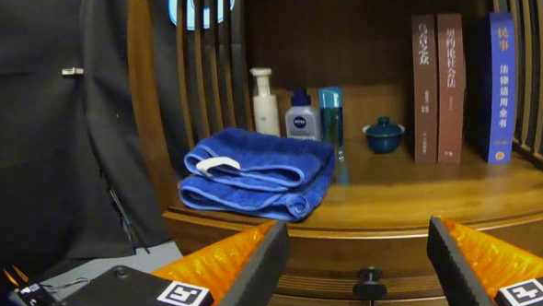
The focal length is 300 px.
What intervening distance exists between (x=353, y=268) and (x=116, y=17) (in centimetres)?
128.8

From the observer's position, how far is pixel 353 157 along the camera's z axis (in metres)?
0.530

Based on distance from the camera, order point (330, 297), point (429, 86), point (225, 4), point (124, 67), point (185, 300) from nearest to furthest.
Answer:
1. point (185, 300)
2. point (330, 297)
3. point (429, 86)
4. point (225, 4)
5. point (124, 67)

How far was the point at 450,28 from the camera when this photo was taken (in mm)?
358

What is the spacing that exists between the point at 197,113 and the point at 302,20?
32.2 cm

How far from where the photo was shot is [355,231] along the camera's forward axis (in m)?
0.318

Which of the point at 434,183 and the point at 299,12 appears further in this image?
the point at 299,12

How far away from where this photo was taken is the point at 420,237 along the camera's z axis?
285mm

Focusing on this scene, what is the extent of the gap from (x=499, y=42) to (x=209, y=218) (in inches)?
19.86

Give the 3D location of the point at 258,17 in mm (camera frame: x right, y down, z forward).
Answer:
(-46, -343, 618)

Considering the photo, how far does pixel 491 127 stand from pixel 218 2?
572 millimetres

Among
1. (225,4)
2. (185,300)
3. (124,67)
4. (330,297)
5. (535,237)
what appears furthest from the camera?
(124,67)

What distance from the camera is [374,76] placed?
0.584 m

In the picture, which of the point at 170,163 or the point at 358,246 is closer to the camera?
the point at 358,246

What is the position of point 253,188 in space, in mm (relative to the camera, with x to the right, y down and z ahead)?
(-23, 49, 365)

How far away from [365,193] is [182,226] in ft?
0.839

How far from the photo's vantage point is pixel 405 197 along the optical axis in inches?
14.28

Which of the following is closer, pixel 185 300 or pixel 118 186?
pixel 185 300

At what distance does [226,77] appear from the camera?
1.868ft

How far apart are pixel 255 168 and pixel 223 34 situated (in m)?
0.333

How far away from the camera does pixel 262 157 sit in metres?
0.413

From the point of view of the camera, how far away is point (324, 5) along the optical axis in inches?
22.07

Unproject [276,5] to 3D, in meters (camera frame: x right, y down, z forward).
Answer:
(-0.006, -0.366, 0.595)
